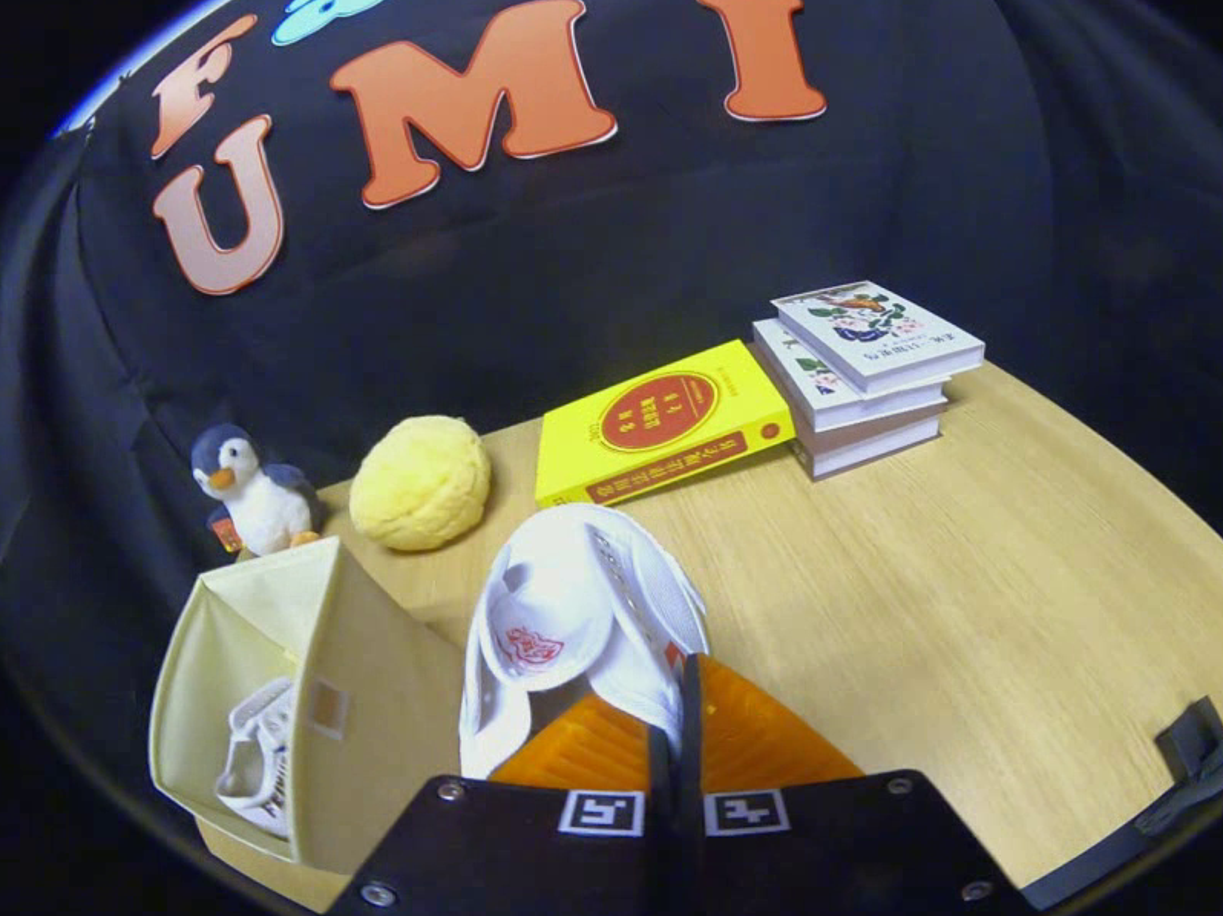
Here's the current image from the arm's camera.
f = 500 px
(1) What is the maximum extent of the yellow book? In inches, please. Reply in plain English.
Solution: Somewhere around 10.4 inches.
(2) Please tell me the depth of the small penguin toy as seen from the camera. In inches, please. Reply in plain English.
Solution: 19.1 inches from the camera.
